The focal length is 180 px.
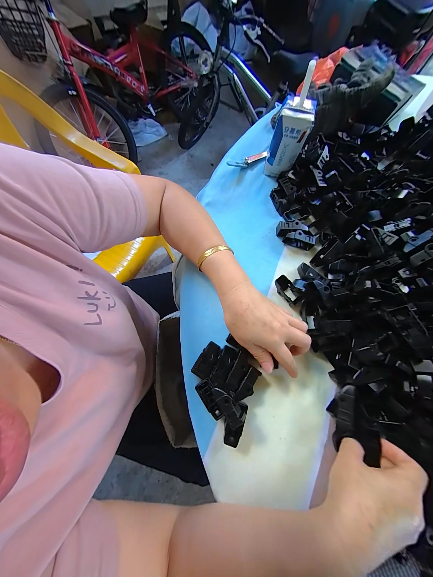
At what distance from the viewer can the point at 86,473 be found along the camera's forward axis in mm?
200

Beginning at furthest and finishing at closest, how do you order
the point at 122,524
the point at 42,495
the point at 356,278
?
the point at 356,278 > the point at 122,524 > the point at 42,495

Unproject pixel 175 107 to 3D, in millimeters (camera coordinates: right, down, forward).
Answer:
(-307, -1371, 1397)

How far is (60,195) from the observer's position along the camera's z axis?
0.170 m

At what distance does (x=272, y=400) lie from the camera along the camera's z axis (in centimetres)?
25.9

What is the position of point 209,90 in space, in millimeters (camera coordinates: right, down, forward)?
(-44, -1245, 1158)

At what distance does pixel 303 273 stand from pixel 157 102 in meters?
1.708

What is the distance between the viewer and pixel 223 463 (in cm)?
24.0

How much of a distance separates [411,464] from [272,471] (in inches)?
5.80

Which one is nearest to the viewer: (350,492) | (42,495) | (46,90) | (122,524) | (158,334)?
(42,495)

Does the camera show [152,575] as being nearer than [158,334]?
Yes

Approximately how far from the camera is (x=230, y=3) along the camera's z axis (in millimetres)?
769

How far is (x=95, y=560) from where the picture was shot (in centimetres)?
15.8

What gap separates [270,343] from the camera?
0.723 feet

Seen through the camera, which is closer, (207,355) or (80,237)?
(80,237)

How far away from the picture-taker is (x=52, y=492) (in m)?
0.159

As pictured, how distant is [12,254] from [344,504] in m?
0.361

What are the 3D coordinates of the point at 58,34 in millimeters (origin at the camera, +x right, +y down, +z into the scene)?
(-806, -1293, 939)

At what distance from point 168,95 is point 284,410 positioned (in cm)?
187.2

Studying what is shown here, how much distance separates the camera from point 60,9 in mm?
1260

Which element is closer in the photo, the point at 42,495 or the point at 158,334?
the point at 42,495

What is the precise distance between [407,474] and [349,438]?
2.03 inches

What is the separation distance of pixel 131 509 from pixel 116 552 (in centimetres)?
4.8
